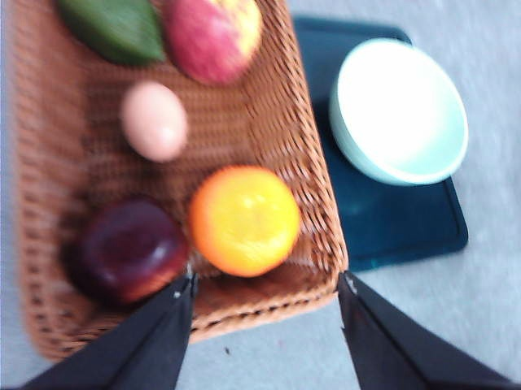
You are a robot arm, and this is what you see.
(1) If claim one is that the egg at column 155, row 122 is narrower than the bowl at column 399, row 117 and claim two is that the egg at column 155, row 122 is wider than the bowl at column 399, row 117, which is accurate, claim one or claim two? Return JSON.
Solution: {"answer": "claim one"}
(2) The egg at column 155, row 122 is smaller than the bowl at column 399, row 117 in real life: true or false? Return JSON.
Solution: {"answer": "true"}
